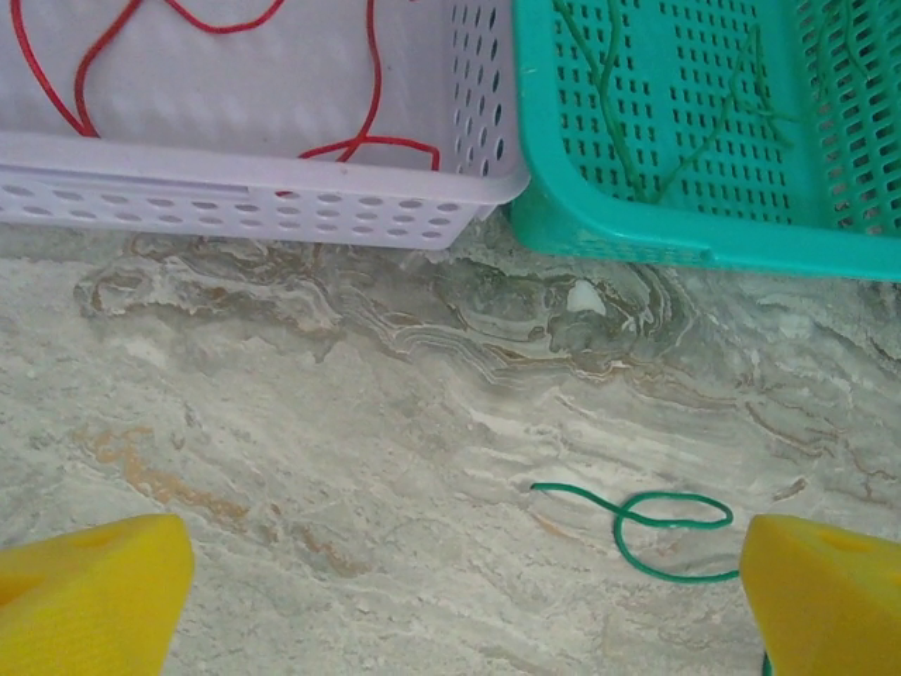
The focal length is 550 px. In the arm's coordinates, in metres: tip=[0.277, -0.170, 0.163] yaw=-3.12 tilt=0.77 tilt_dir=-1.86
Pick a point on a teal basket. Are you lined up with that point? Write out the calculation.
Teal basket: at (752, 158)
Spot straight below the gripper: (364, 516)
Offset right in the image ≈ 0.218 m
Offset up in the image ≈ 0.202 m
Image right, in the arm's axes = (cos(yaw), sin(yaw)) = (cos(-3.12), sin(-3.12)) = (-1.000, -0.022)
Image up, in the arm's axes = (-sin(yaw), cos(yaw)) = (0.022, -1.000)
Move = offset right × image right + offset up × image up = 0.218 × (-1.000, -0.022) + 0.202 × (0.022, -1.000) = (-0.214, -0.207) m
Target = tip + move = (0.277, -0.170) + (-0.214, -0.207) = (0.063, -0.377) m
Distance to move = √((-0.214)² + (-0.207)²) = 0.298 m
Lined up (within 0.02 m)? 0.298 ≥ 0.02, so no
